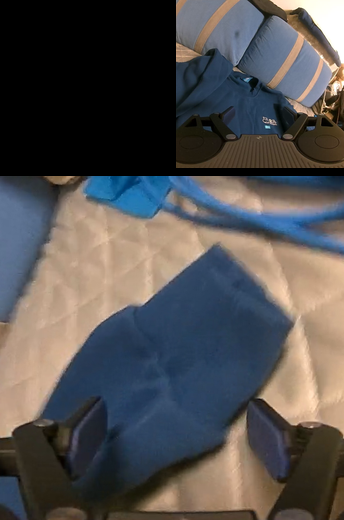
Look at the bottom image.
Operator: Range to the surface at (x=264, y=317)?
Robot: ~16.2 cm
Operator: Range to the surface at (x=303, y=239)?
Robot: ~17.6 cm
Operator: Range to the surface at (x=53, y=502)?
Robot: ~6.4 cm
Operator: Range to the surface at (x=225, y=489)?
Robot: ~17.6 cm
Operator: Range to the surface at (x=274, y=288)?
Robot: ~18.4 cm
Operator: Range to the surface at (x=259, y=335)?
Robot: ~16.1 cm
